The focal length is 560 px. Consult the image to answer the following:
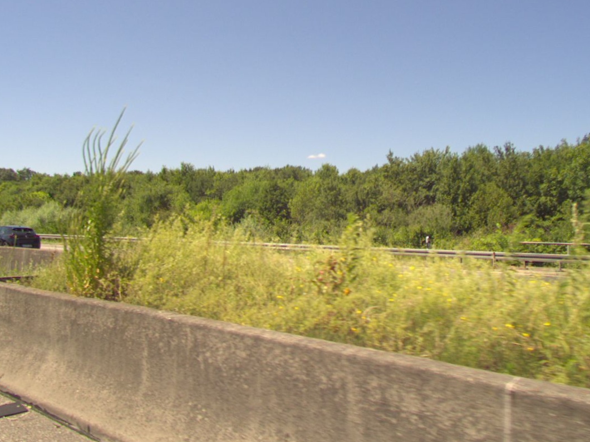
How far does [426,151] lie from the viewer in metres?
48.7

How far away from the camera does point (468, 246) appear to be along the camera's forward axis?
14.0 ft

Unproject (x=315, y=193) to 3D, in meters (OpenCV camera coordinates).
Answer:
(2.07, -2.85, 58.07)

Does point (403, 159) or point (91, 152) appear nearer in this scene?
point (91, 152)

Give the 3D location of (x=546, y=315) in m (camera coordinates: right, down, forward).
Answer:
(1.22, 0.45, 2.74)

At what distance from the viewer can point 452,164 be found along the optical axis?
1779 inches

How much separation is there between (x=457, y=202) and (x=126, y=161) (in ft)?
142

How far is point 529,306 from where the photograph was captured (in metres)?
2.96

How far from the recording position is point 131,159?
4631 mm

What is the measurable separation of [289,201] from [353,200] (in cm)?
1179

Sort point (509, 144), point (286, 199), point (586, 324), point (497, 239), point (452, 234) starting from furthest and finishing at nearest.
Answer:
point (286, 199), point (509, 144), point (452, 234), point (497, 239), point (586, 324)

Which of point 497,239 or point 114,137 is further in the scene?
point 497,239

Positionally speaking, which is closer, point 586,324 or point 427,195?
point 586,324

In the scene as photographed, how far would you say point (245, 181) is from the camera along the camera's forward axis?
7776 centimetres

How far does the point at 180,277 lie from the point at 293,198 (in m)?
53.7

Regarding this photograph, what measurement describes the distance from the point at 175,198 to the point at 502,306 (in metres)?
65.9

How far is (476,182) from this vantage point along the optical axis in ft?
147

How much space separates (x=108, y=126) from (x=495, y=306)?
3.12 m

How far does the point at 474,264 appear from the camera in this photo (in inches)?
177

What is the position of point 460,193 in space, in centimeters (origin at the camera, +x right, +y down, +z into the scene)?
(1309, -217, 4453)

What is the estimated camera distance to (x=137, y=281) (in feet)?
30.8

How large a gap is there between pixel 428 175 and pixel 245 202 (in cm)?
2727

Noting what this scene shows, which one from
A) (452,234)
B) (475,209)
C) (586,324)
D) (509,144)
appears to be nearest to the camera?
(586,324)
